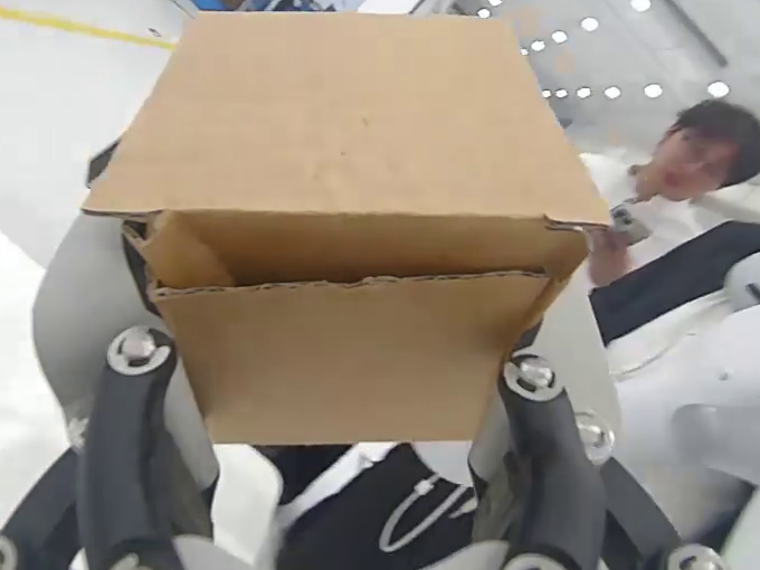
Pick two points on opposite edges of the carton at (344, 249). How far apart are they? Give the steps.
Physical span ≈ 10.4 cm
Edges: (343, 13), (346, 439)
Span in the image = √((346 − 343)² + (439 − 13)²) = 426 px
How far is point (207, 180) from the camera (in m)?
0.088
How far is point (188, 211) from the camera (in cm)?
8.3
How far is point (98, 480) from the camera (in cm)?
7.1
